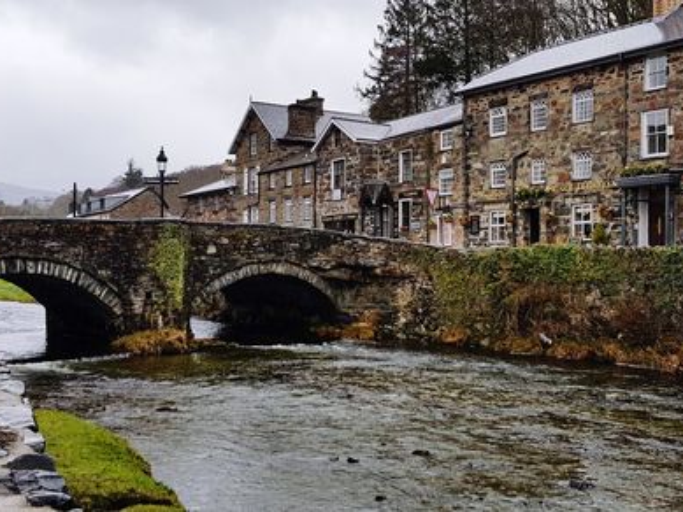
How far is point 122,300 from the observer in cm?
2373

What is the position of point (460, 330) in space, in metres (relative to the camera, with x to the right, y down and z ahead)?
(3.61, 2.26, 25.50)

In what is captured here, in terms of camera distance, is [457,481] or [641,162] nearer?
[457,481]

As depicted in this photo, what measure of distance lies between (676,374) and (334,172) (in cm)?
2717

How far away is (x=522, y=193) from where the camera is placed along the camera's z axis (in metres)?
32.0

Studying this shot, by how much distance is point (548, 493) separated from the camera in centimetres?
969

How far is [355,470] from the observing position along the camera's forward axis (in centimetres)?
1067

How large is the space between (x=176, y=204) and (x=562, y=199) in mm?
54650

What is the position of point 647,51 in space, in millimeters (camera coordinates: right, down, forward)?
(10229, -6858, 27848)

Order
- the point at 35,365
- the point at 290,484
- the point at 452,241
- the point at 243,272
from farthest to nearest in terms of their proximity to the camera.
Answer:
the point at 452,241 → the point at 243,272 → the point at 35,365 → the point at 290,484

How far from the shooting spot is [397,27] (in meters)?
55.4

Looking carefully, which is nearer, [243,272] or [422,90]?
[243,272]

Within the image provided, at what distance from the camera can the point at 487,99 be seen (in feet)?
111

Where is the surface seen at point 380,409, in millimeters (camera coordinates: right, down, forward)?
(681, 2699, 14885)

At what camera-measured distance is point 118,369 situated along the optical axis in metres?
20.1

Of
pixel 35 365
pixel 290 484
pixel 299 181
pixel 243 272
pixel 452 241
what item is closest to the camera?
pixel 290 484

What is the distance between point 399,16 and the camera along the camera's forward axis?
55.0m

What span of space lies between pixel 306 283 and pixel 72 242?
24.3 feet

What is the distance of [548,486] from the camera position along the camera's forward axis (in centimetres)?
998

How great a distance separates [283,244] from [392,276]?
379cm

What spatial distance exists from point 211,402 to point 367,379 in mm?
3962

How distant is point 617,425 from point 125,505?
9073mm
